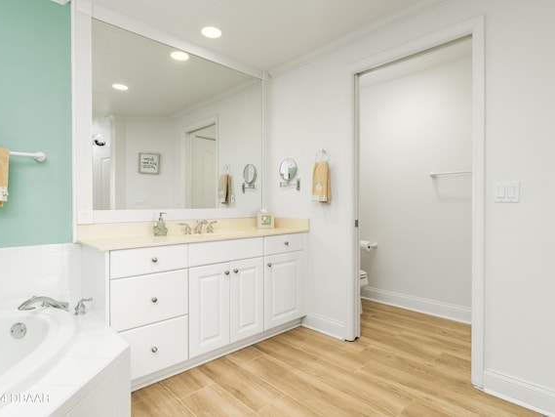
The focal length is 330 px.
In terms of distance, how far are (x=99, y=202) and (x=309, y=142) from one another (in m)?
1.71

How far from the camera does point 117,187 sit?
2.33m

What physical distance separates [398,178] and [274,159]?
1.37 metres

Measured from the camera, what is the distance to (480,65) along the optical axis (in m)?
1.87

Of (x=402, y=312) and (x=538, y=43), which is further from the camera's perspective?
(x=402, y=312)

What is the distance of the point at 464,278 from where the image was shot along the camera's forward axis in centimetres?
296

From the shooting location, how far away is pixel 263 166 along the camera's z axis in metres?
3.20

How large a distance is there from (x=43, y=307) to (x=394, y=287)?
10.0 feet

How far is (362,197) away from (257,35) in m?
2.10

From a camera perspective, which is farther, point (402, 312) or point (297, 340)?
point (402, 312)

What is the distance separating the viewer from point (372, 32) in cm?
240

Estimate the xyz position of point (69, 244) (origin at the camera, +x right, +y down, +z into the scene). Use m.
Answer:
(-1.31, 0.23, 2.08)

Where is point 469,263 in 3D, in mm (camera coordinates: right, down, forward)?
(1762, 501, 2946)

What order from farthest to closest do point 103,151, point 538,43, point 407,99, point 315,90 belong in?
point 407,99
point 315,90
point 103,151
point 538,43

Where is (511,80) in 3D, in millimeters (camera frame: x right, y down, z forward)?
(1289, -704, 1765)

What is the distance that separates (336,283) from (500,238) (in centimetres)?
125

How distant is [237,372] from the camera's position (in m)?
2.10

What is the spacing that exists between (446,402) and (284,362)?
3.26ft

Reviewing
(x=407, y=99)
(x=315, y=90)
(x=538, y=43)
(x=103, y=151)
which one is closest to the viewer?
(x=538, y=43)

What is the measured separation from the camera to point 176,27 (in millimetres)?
2424

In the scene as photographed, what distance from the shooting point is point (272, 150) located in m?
3.21

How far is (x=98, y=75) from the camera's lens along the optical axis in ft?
7.26

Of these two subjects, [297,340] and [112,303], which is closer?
[112,303]
